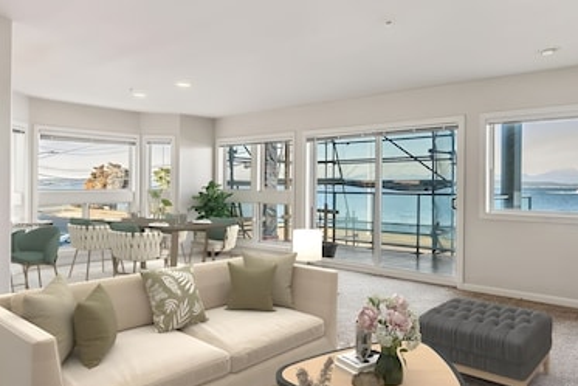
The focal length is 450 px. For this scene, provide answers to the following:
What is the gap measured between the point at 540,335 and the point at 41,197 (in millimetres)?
7044

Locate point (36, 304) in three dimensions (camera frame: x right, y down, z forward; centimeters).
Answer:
(-124, 55, 226)

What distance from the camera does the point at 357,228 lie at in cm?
698

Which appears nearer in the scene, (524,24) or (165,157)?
(524,24)

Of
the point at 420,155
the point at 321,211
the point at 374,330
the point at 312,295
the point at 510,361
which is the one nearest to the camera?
the point at 374,330

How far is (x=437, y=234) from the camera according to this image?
20.2ft

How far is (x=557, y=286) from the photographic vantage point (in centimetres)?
494

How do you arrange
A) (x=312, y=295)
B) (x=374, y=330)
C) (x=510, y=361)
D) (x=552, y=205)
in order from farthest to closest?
1. (x=552, y=205)
2. (x=312, y=295)
3. (x=510, y=361)
4. (x=374, y=330)

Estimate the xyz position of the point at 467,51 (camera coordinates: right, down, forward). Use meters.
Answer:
(1.72, -1.36, 4.27)

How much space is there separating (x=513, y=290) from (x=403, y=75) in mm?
2822

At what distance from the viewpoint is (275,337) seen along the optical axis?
9.41 ft

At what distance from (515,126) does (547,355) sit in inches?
121

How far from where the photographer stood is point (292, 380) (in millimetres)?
2128

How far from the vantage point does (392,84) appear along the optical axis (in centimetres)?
574

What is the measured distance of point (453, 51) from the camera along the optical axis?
4.28 m

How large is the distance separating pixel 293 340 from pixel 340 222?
4322 mm

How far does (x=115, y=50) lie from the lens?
14.4 feet

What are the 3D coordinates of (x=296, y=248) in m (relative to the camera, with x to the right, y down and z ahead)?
(0.07, 0.46, 3.72)

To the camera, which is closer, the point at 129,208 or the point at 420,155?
the point at 420,155

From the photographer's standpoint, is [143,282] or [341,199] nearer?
[143,282]

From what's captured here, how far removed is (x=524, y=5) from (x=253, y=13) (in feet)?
6.42

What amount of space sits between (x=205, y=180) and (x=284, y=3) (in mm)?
5939

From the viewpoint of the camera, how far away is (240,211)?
861 centimetres
